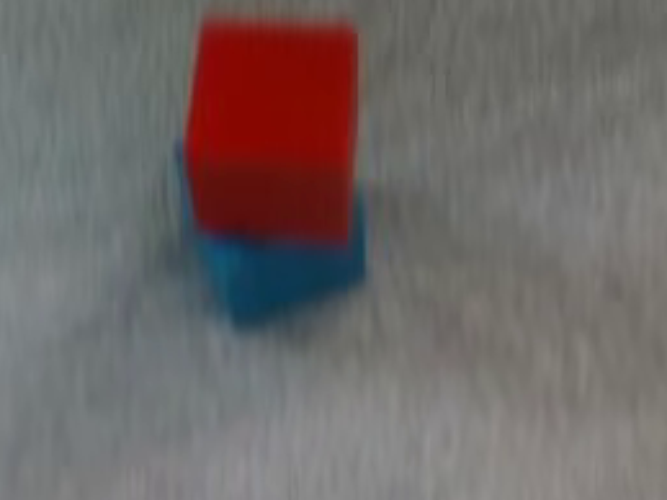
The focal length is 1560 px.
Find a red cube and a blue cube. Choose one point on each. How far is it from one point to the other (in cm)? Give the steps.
Red cube: pixel (274, 83), depth: about 33.6 cm
Blue cube: pixel (263, 282), depth: about 36.2 cm
Offset in the image plane: about 4.5 cm
Depth offset = 36.2 - 33.6 = 2.6 cm
Straight-line distance = sqrt(offset in the image plane^2 + depth offset^2) = sqrt(4.5^2 + 2.6^2) = 5.2 cm
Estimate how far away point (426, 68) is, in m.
0.411
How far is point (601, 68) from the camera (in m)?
0.408
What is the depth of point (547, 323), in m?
0.372
